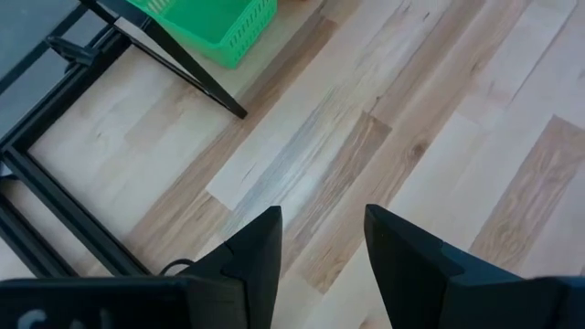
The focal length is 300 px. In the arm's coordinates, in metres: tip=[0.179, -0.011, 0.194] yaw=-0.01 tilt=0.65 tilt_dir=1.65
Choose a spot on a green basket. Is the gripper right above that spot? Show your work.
Green basket: pixel (218, 26)
Where the gripper would land: (319, 244)
Offset right in the picture ≈ -0.117 m
Offset up in the picture ≈ 0.253 m
Picture right, in the arm's axes = (cos(yaw), sin(yaw)) = (cos(-0.01), sin(-0.01)) = (1.000, -0.010)
Picture up, in the arm's axes = (-sin(yaw), cos(yaw)) = (0.010, 1.000)
Move = offset right × picture right + offset up × picture up = -0.117 × (1.000, -0.010) + 0.253 × (0.010, 1.000) = (-0.114, 0.254) m
New position = tip + move = (0.179, -0.011) + (-0.114, 0.254) = (0.065, 0.243) m
Length of the move = √((-0.114)² + 0.254²) = 0.278 m
Lined up (within 0.02 m)? 0.278 ≥ 0.02, so no
